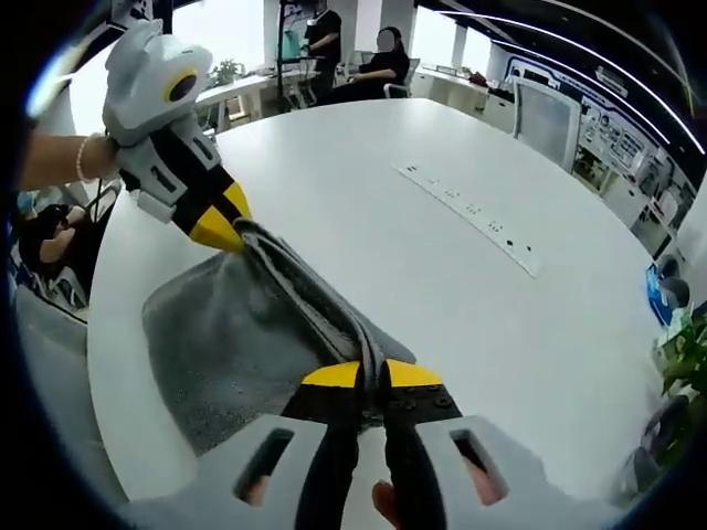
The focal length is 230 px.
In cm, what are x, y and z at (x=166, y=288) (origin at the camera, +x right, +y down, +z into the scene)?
(-21.5, 3.2, 18.3)

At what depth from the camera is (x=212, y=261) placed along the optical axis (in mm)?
208

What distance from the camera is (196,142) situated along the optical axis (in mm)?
137

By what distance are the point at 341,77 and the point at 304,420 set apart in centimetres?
428.5

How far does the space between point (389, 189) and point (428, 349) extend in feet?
0.742

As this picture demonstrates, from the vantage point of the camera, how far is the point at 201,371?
135mm

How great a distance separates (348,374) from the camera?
0.311 feet

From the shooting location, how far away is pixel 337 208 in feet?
0.946

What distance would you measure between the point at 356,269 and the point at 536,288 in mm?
213

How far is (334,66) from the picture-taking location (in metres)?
1.777

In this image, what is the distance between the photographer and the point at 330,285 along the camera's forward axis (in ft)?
0.706

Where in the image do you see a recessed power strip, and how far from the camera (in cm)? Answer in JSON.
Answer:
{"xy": [470, 215], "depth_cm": 29.7}

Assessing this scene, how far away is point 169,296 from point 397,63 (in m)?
2.253

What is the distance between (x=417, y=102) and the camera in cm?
76.7

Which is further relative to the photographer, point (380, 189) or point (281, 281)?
point (380, 189)

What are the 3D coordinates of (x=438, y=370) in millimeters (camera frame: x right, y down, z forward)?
(58, 90, 168)

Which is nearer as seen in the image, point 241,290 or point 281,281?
point 281,281
